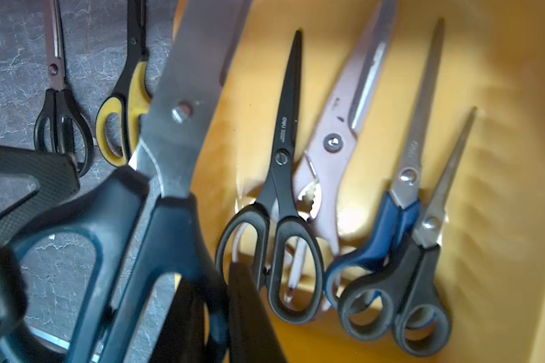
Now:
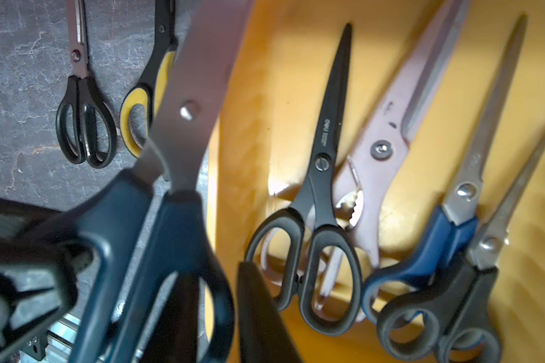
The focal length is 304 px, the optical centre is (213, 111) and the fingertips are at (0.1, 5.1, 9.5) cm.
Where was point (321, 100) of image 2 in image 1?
[279, 100]
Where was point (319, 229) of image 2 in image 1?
[282, 221]
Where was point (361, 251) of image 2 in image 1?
[322, 241]
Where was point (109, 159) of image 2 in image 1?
[86, 169]
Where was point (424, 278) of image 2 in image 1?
[379, 261]
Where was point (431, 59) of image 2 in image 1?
[368, 59]
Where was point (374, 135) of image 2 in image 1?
[325, 129]
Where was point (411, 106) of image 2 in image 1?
[355, 101]
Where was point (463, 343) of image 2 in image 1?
[418, 322]
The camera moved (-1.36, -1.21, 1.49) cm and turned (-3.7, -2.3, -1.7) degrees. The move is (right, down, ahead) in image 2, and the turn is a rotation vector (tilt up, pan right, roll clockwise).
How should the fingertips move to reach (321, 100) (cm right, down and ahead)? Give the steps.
In image 1: (279, 100)
Lens distortion: small
With the camera's turn undone = (279, 100) rotated by (3.7, 2.3, 1.7) degrees = (293, 82)
Shift in x = 293 − 321 = -28 px
Pixels from centre = 293 − 213 = 80 px
Depth = (focal length × move right − pixels from centre × move ahead) ÷ shift = (304 × (-1.36) − 80 × 1.49) ÷ (-28) = (-413.44 − 119.2) ÷ (-28) = -532.64 ÷ (-28) = 19.0 cm
Right of the camera = (x − centre x) × depth ÷ focal length = (321 − 213) × 19.0 ÷ 304 = 6.8 cm
Down from the camera = (y − centre y) × depth ÷ focal length = (100 − 111) × 19.0 ÷ 304 = -0.7 cm
From the fingertips = (right, down, depth) − fingertips = (6.8, -0.7, 19.0) − (0.1, 5.1, 9.5) = (6.7, -5.8, 9.5) cm
Between the fingers? no
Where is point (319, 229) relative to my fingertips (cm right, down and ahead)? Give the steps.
In image 1: (282, 221)
Lens distortion: small
With the camera's turn undone = (282, 221) rotated by (3.7, 2.3, 1.7) degrees = (290, 202)
Shift in x = 290 − 319 = -29 px
Pixels from centre = 290 − 213 = 77 px
Depth = (focal length × move right − pixels from centre × move ahead) ÷ shift = (304 × (-1.36) − 77 × 1.49) ÷ (-29) = (-413.44 − 114.73) ÷ (-29) = -528.17 ÷ (-29) = 18.2 cm
Right of the camera ≈ 6.3 cm
Down from the camera ≈ 6.6 cm
From the fingertips = (right, down, depth) − fingertips = (6.3, 6.6, 18.2) − (0.1, 5.1, 9.5) = (6.2, 1.5, 8.7) cm
Between the fingers? no
